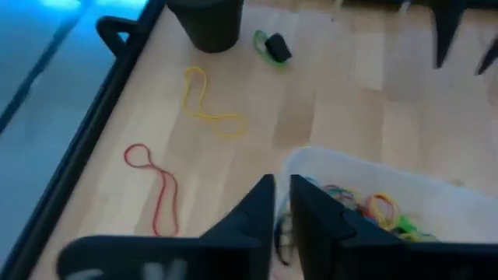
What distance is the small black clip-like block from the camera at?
0.367 m
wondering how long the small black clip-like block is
0.041 m
